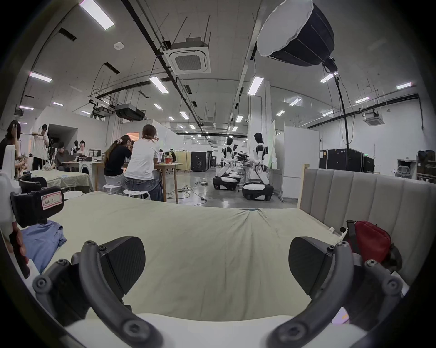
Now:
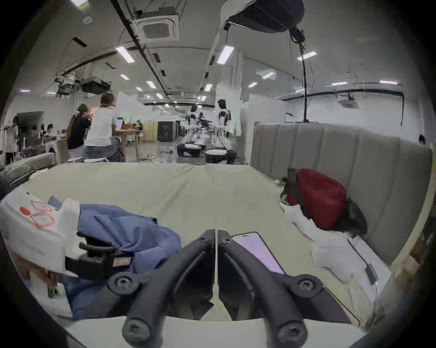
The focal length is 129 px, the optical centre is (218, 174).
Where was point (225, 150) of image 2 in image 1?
[263, 185]
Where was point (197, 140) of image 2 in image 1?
[231, 172]
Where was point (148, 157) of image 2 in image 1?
[184, 189]
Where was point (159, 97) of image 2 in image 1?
[192, 127]
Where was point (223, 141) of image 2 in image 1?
[260, 175]
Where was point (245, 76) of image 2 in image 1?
[274, 104]
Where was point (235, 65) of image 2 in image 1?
[264, 95]
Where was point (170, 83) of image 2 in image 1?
[202, 114]
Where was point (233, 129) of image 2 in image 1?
[269, 162]
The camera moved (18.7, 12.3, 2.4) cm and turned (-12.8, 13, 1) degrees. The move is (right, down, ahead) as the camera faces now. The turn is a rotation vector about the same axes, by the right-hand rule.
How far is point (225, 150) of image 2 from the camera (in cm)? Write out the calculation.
In image 1: (263, 185)
Lens distortion: small
Corrected for the turn = (263, 185) rotated by (12.8, -13, -1) degrees = (232, 156)
Disparity in x = 232 − 225 = 7 px, too small to triangulate
Depth by eye ≈ 288.6 cm
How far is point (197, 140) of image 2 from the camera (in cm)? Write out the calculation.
In image 1: (231, 172)
Lens distortion: small
Corrected for the turn = (231, 172) rotated by (12.8, -13, -1) degrees = (201, 142)
Disparity in x = 201 − 197 = 4 px, too small to triangulate
Depth by eye ≈ 424.3 cm
